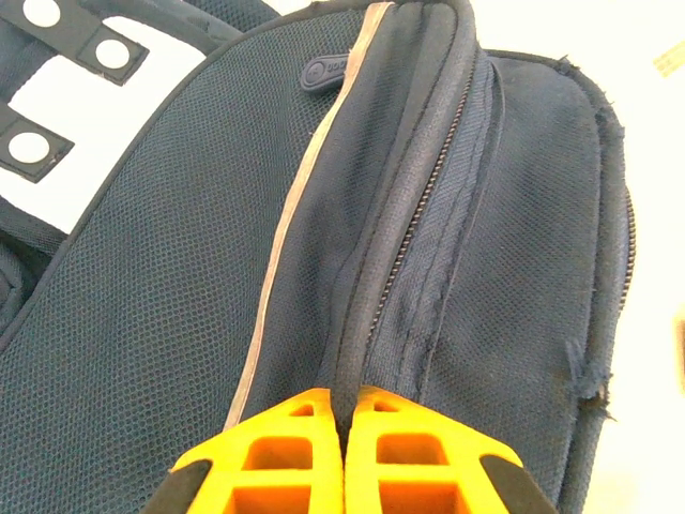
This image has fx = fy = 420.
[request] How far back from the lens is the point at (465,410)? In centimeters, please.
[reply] ~10.6 centimeters
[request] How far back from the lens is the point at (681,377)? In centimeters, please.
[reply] ~34.2 centimeters
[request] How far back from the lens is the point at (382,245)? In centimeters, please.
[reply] ~7.6 centimeters
